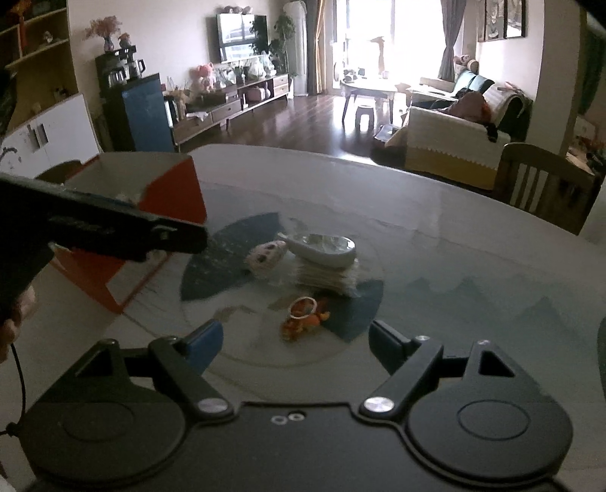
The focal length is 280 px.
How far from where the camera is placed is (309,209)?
422 millimetres

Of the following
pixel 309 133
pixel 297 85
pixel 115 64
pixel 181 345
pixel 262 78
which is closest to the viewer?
pixel 181 345

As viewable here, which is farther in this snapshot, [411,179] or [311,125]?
[311,125]

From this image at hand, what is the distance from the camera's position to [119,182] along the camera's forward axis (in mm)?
451

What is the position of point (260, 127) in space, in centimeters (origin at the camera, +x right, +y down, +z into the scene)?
(-43.2, -152.8, 298.3)

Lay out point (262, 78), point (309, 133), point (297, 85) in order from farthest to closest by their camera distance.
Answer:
point (297, 85) → point (262, 78) → point (309, 133)

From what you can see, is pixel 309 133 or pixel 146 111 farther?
pixel 309 133

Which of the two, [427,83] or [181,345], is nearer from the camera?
[181,345]

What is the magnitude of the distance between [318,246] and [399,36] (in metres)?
4.641

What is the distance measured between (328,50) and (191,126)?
3016 mm

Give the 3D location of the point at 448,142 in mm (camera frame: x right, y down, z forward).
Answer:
(939, -729, 1468)

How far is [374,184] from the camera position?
0.473m

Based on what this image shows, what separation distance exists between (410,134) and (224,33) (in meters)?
2.719

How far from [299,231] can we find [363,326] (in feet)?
0.551

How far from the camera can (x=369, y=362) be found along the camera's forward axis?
0.243 metres

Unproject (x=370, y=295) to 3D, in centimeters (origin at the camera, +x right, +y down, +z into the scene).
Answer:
(7.9, 3.9, 30.0)

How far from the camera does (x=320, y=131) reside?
2825mm

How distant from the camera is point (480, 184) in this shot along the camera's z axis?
1.520 meters

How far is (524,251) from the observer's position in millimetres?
336

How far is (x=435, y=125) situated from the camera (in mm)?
1439

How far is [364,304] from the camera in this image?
0.292 m

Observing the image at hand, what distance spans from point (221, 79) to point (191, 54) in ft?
1.713

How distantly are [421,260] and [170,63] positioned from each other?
306.5cm
